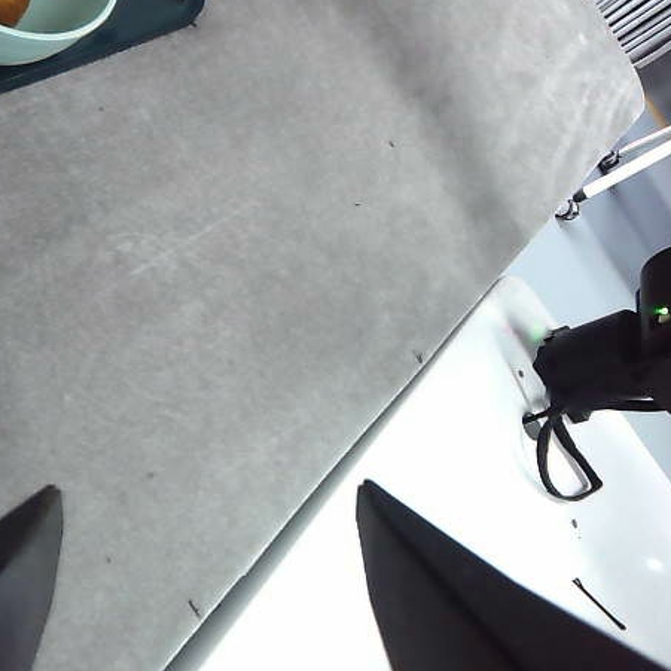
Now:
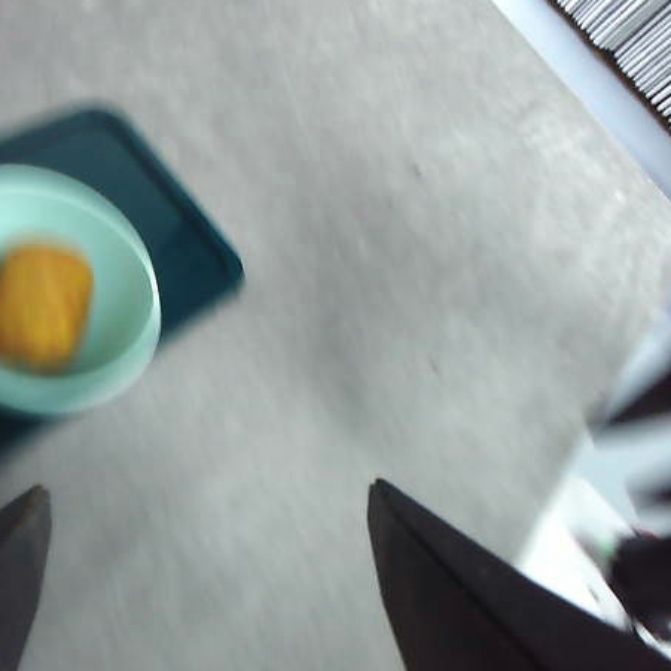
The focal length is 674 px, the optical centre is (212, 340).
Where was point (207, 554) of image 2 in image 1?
[144, 258]
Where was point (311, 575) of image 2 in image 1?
[251, 301]
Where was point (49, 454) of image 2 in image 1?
out of view
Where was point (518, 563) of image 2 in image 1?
[453, 335]
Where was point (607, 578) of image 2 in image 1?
[535, 365]
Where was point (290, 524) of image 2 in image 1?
[234, 251]
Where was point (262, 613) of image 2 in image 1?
[198, 324]
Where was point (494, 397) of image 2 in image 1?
[447, 186]
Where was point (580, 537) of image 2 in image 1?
[514, 325]
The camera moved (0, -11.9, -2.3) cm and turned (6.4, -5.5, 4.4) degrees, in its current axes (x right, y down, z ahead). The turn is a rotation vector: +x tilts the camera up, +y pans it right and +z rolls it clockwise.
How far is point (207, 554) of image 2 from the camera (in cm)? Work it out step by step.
In image 1: (144, 258)
Lens distortion: small
With the camera's turn undone = (144, 258) rotated by (-6.4, 5.5, -4.4) degrees = (206, 337)
Shift in y = 337 − 554 = -217 px
Pixels from centre = 337 − 340 = -3 px
Depth = (focal length × move down − pixels from centre × move ahead) ÷ shift = (674 × (-11.9) − (-3) × (-2.3)) ÷ (-217) = (-8020.6 − 6.9) ÷ (-217) = -8027.5 ÷ (-217) = 37.0 cm
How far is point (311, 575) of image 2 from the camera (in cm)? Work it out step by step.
In image 1: (251, 301)
Lens distortion: small
With the camera's turn undone = (251, 301) rotated by (-6.4, 5.5, -4.4) degrees = (316, 371)
Shift in y = 371 − 575 = -204 px
Pixels from centre = 371 − 340 = 31 px
Depth = (focal length × move down − pixels from centre × move ahead) ÷ shift = (674 × (-11.9) − 31 × (-2.3)) ÷ (-204) = (-8020.6 − (-71.3)) ÷ (-204) = -7949.3 ÷ (-204) = 39.0 cm
